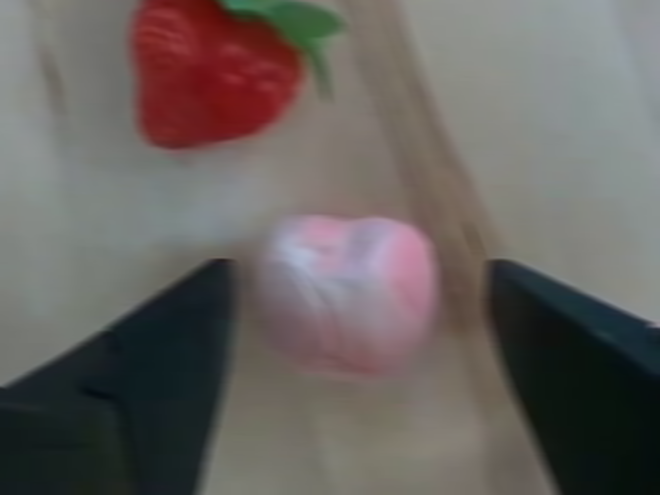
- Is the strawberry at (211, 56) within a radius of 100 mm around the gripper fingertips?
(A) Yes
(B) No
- A
